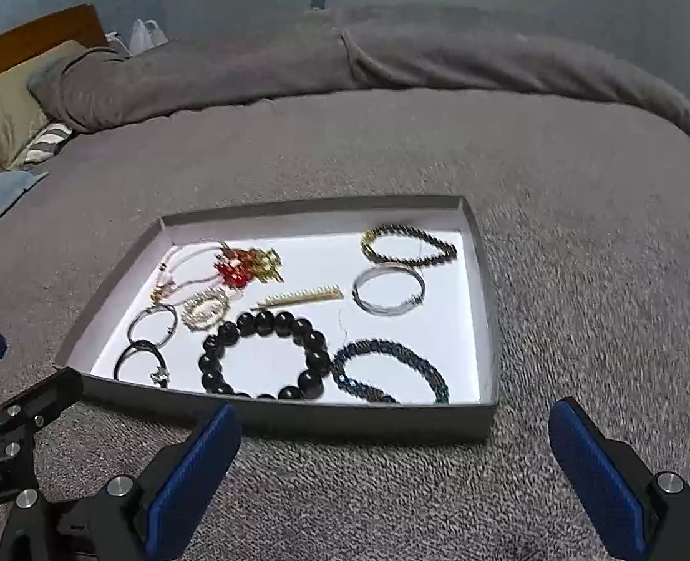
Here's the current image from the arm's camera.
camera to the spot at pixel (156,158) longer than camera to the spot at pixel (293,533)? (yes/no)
yes
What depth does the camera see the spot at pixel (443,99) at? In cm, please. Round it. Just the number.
60
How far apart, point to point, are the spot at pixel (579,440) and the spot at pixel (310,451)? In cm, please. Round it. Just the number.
14
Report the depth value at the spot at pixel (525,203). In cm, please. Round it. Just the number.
33
